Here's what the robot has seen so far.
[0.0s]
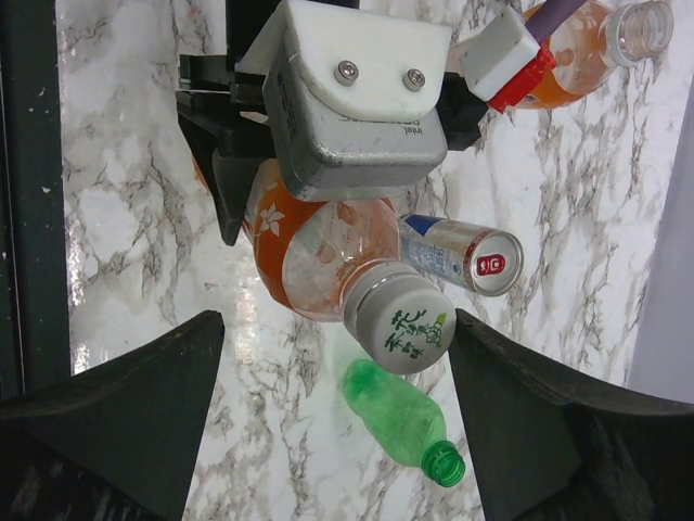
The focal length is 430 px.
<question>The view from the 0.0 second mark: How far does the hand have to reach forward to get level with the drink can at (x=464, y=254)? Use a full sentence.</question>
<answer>The approach-axis offset between the TCP and the drink can at (x=464, y=254) is 127 millimeters.</answer>
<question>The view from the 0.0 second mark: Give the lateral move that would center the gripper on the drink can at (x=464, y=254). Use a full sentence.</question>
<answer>The lateral shift required before the jaws line up with the drink can at (x=464, y=254) is 92 millimeters to the right.</answer>
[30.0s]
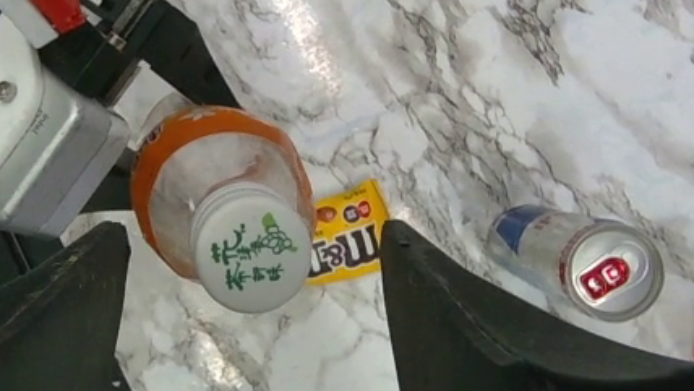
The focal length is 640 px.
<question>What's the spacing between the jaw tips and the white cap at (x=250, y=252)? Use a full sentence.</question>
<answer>The straight-line distance between the gripper tips and the white cap at (x=250, y=252) is 7 millimeters.</answer>
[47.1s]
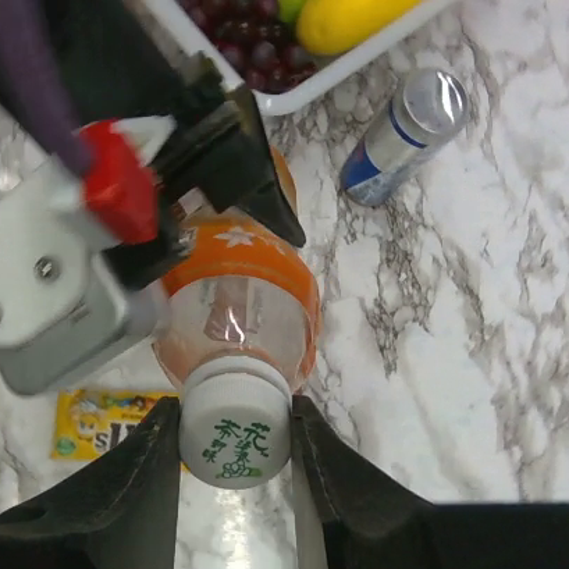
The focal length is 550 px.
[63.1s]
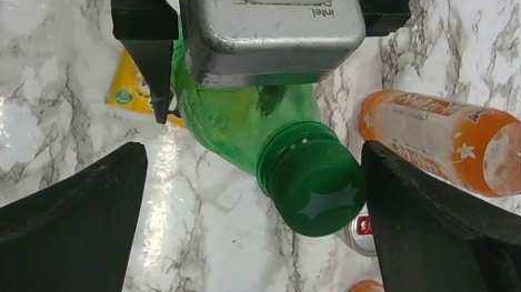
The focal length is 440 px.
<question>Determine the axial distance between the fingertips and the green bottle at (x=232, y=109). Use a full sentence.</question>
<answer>The green bottle at (x=232, y=109) lies ahead of the gripper tips, along the gripper axis, by 22 millimeters.</answer>
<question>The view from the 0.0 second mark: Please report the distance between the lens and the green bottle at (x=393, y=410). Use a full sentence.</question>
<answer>Along the camera's viewing axis, the green bottle at (x=393, y=410) is 364 millimeters out.</answer>
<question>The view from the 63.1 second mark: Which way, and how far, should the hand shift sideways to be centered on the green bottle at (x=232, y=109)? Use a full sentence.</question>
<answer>The left-right offset of the green bottle at (x=232, y=109) with respect to the end effector is 8 millimeters to the left.</answer>
